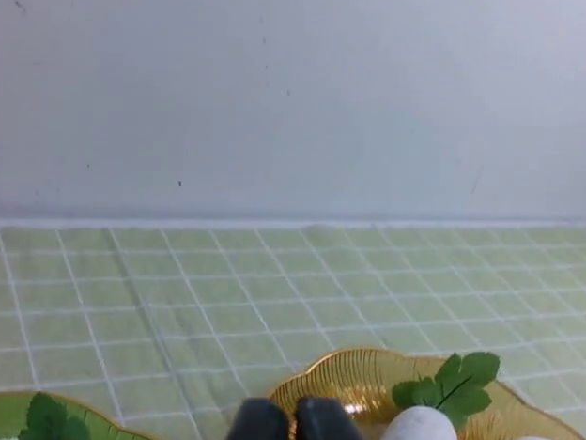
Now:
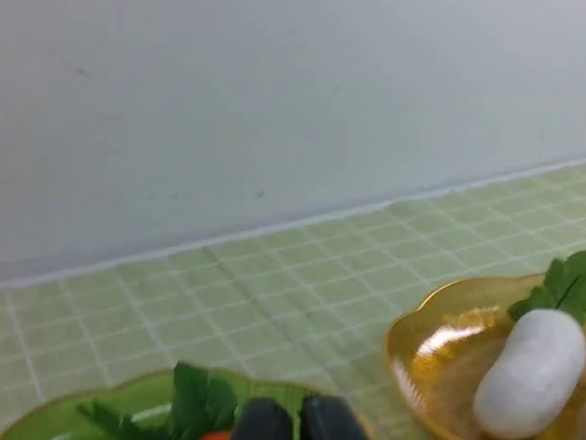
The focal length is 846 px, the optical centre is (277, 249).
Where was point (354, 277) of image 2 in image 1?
[250, 307]
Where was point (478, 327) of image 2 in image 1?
[360, 405]
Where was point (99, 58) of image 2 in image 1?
[35, 7]
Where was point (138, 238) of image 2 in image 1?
[34, 202]
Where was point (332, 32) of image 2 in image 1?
[294, 41]
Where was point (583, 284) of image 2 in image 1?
[473, 385]
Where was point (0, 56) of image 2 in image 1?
out of view
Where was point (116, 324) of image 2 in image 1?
out of view
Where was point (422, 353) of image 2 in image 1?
hidden
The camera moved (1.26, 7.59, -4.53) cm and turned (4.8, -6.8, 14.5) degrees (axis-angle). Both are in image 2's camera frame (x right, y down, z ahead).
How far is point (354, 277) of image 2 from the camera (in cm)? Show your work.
In image 1: (250, 307)
Lens distortion: small
With the camera's turn undone = (250, 307) rotated by (-4.8, 6.8, -14.5) degrees = (374, 371)
Shift in y = 371 − 277 = 94 px
Pixels from centre = 371 − 249 = 122 px
Depth = (focal length × move down − pixels from centre × move ahead) ÷ shift = (846 × 7.59 − 122 × (-4.53)) ÷ 94 = (6421.14 − (-552.66)) ÷ 94 = 6973.8 ÷ 94 = 74.2 cm
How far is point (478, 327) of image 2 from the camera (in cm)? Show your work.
In image 1: (360, 405)
Lens distortion: small
With the camera's turn undone = (360, 405) rotated by (-4.8, 6.8, -14.5) degrees = (512, 443)
Shift in y = 443 − 327 = 116 px
Pixels from centre = 443 − 249 = 194 px
Depth = (focal length × move down − pixels from centre × move ahead) ÷ shift = (846 × 7.59 − 194 × (-4.53)) ÷ 116 = (6421.14 − (-878.82)) ÷ 116 = 7299.96 ÷ 116 = 62.9 cm
